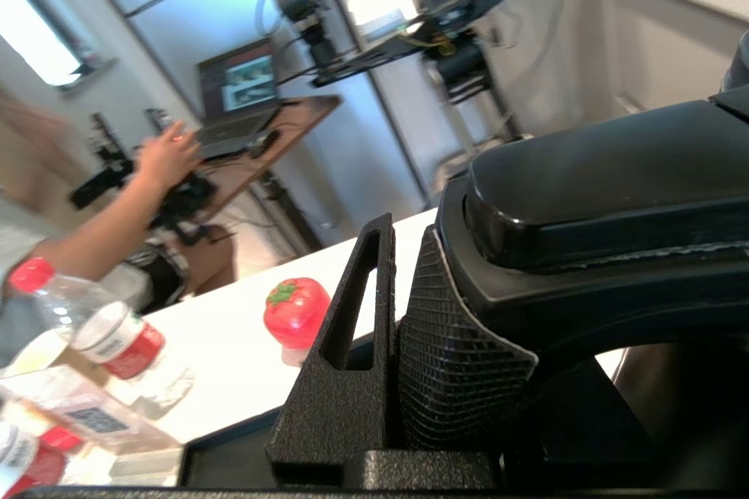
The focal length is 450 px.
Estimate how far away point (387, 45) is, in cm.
124.1
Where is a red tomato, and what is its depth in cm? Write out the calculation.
Position in the image: (297, 303)
Edge pixels: (281, 343), (307, 277)
Apparent span = sqrt((307 - 281)^2 + (343 - 277)^2) = 71 px
Actual span: about 7.5 cm
Depth = focal length * actual span / apparent span = 450 * 7.5 / 71 = 47.5 cm
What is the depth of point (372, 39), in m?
1.498
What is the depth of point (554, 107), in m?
1.586
